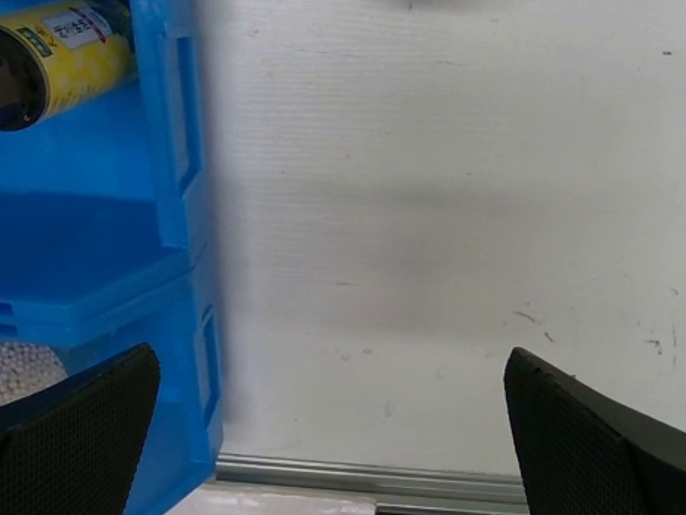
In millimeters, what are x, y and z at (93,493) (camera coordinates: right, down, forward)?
(-49, 46, 112)

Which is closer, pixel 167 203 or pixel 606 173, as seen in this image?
pixel 167 203

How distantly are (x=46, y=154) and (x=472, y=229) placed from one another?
0.804 feet

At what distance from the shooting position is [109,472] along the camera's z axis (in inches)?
4.70

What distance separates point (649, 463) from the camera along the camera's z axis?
0.247 ft

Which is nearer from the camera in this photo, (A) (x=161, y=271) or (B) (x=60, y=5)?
(B) (x=60, y=5)

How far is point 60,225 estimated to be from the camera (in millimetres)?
310

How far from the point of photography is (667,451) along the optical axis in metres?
0.08

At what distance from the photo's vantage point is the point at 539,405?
0.389 feet

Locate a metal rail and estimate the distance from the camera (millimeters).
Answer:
(369, 478), 439 millimeters

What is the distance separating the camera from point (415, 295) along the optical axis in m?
0.36

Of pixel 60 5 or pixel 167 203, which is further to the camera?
pixel 167 203

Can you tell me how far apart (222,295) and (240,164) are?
8.9cm

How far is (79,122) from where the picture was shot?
1.061ft

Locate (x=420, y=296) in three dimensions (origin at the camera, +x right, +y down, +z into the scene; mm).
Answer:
(48, 25, 360)

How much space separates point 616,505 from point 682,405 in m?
0.36

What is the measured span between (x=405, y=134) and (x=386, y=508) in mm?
298

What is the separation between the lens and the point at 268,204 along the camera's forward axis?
0.34 m
